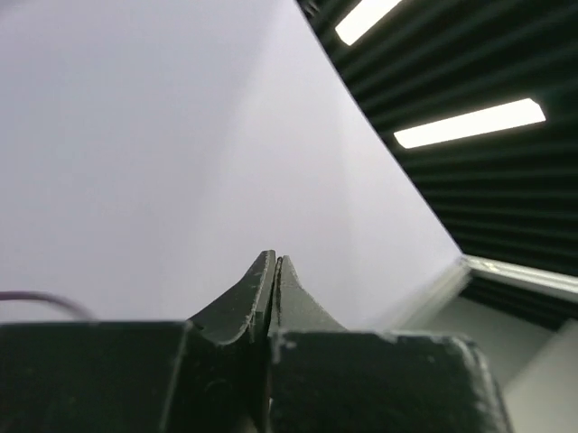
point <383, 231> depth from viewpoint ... 902 millimetres.
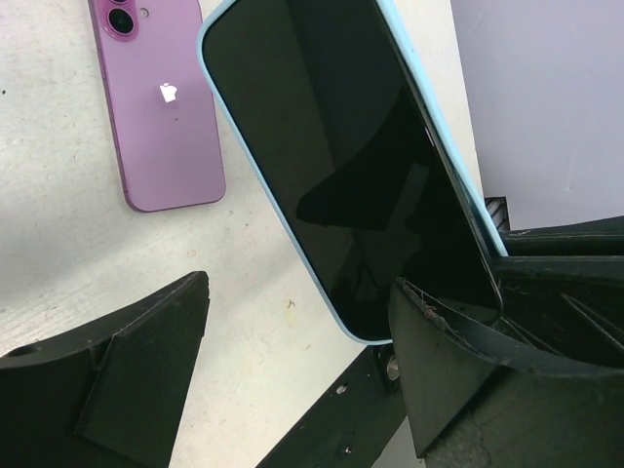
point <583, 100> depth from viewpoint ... 516 millimetres.
